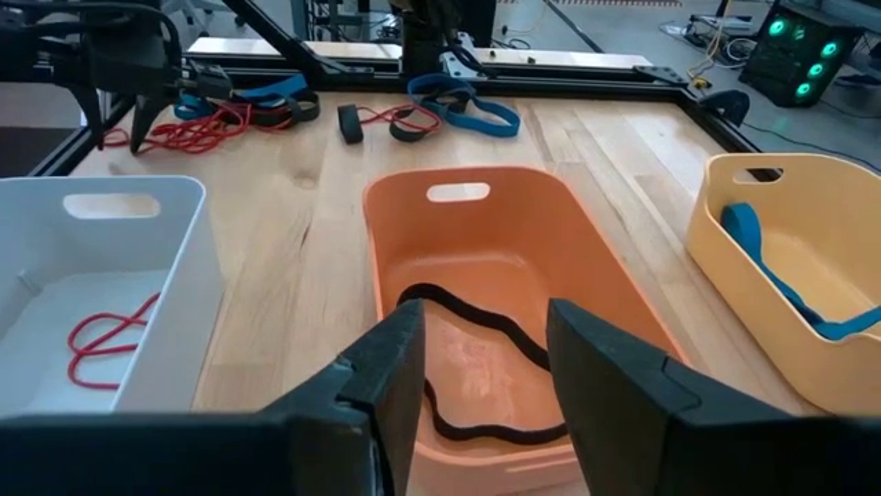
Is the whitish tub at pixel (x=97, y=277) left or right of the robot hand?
Left.
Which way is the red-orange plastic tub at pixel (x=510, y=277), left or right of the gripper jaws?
Right.
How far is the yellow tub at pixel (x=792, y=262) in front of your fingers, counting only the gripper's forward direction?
0.262 m.
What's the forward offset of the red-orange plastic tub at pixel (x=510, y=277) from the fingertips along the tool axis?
0.223 m.
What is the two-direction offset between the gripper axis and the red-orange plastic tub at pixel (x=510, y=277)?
Right by 0.044 m, down by 0.090 m.
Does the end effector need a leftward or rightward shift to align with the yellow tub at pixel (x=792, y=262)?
Right.
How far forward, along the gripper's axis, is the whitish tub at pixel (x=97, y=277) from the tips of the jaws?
0.197 m.
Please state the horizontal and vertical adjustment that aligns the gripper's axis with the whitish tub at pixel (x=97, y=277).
Left by 0.259 m, down by 0.079 m.
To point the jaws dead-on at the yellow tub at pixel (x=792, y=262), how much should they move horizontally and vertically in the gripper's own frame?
Right by 0.297 m, down by 0.094 m.
